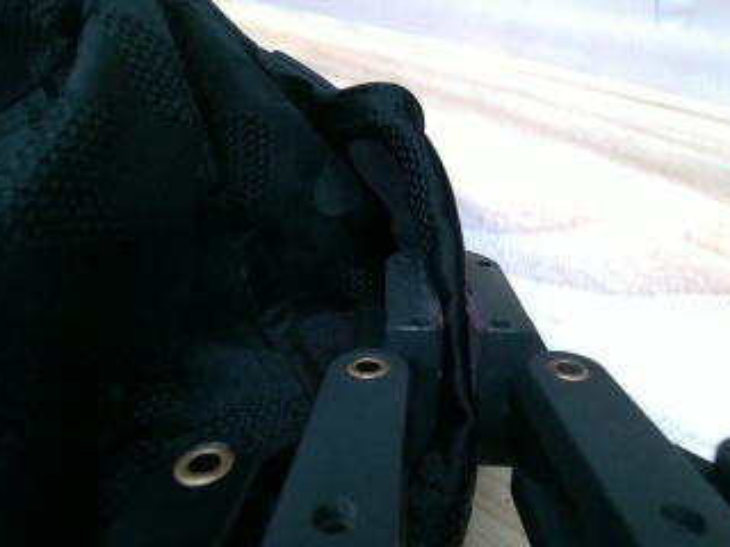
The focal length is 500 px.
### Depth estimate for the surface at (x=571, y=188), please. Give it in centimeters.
That's 14.9 cm.

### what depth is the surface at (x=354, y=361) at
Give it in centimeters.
7.4 cm.

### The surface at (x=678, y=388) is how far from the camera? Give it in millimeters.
Somewhere near 115 mm.

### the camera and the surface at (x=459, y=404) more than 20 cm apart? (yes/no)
no

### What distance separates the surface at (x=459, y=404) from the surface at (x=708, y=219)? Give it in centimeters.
roughly 10.2 cm

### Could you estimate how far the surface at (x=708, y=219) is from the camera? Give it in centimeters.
Roughly 13.2 cm from the viewpoint.

